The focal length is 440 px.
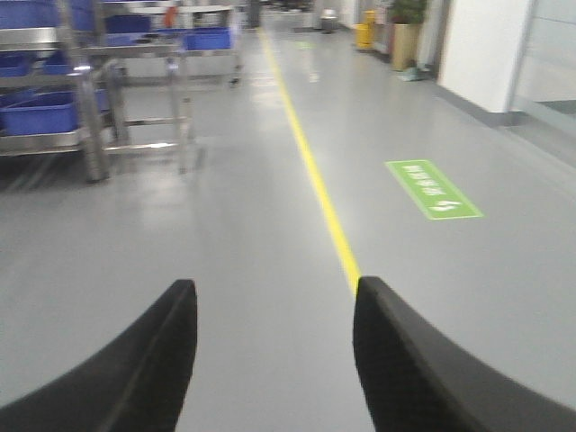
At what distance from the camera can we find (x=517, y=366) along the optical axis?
137.0 centimetres

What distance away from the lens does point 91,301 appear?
1.698m

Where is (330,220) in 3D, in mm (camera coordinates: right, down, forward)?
(254, 116, 2182)

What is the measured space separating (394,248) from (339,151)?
3.903 feet

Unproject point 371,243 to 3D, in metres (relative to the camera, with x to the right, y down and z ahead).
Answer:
(0.413, 0.206, 1.995)

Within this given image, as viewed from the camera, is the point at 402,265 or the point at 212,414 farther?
the point at 402,265

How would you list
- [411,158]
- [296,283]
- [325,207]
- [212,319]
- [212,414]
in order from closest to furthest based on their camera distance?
[212,414]
[212,319]
[296,283]
[325,207]
[411,158]

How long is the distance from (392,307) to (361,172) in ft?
8.636

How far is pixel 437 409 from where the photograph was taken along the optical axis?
77 millimetres

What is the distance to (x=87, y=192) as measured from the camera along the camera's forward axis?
8.414 feet

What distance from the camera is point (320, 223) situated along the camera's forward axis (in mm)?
2166

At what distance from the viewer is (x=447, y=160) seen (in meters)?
2.816

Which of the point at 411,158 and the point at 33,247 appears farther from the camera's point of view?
the point at 411,158

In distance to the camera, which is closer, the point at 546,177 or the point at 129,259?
the point at 129,259

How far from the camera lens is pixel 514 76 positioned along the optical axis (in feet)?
10.468

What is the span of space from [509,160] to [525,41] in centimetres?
91.9

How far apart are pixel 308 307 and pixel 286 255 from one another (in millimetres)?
350

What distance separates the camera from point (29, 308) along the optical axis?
167.0 cm

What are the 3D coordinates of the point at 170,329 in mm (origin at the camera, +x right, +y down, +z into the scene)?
(-26, 31, 105)

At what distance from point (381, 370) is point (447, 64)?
14.171ft

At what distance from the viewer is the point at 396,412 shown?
0.096 m

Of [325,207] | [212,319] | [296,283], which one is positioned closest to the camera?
[212,319]

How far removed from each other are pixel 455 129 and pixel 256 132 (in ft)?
4.910
